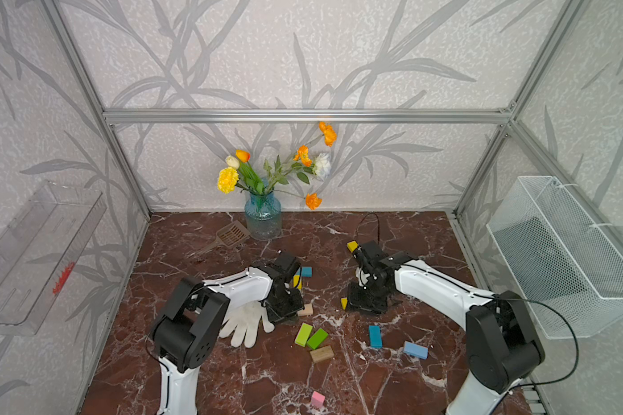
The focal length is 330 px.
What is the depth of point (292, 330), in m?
0.936
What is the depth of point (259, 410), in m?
0.802
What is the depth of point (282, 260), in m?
0.815
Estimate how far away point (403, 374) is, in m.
0.862
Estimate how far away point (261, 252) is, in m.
1.116
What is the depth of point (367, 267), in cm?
76.4
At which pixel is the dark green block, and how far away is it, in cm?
(316, 340), 90.7 cm
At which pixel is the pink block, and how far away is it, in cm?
(317, 399), 76.8 cm
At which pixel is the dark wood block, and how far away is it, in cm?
(324, 353), 88.2 cm
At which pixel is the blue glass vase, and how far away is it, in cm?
(264, 224), 106.8 cm
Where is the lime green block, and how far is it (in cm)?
(305, 330), 92.5 cm
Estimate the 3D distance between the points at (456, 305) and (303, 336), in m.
0.478
